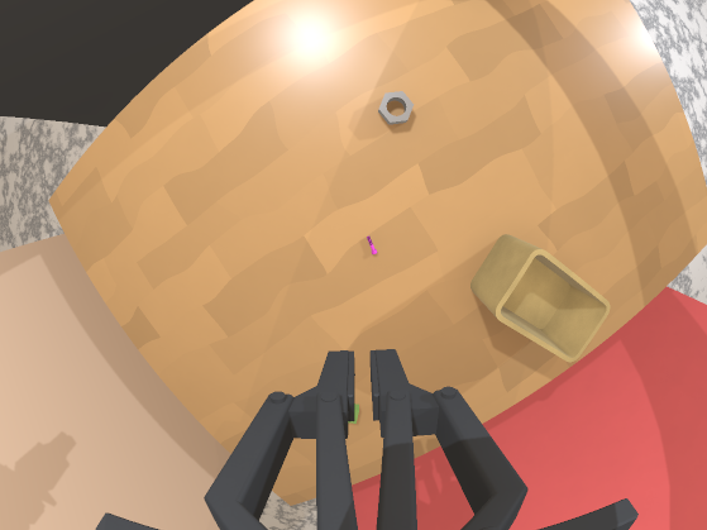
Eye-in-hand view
Input: depth from camera for the nut seen at x=396, y=98
I need it in centimetres. No need to be exact. Write numbers in words.
Output: Thirty-three centimetres.
Input: Give an estimate of the distance between the bin seen at x=539, y=297 and the nut seen at x=396, y=98. I need it in centimetres. No need to be exact. Write numbers in words.
Output: Twenty-nine centimetres.
Input: please estimate depth for the bin seen at x=539, y=297
I need it in centimetres. No need to be exact. Write numbers in words.
Output: Thirty-nine centimetres.
Input: how far past the point at x=191, y=201 is the point at x=543, y=449, depth-wise
I need it in centimetres. No need to be exact. Write numbers in words.
Output: Fifteen centimetres.
Input: Which is the more distant of the point at x=496, y=228 and the point at x=448, y=476?
Output: The point at x=448, y=476.
